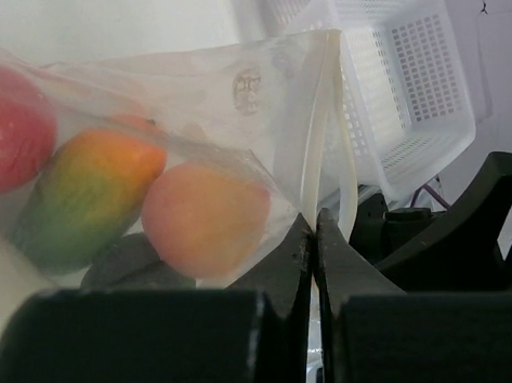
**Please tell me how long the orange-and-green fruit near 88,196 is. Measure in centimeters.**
9.7

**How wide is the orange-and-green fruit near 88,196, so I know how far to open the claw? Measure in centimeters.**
5.9

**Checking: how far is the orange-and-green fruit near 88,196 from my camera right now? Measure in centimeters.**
25.4

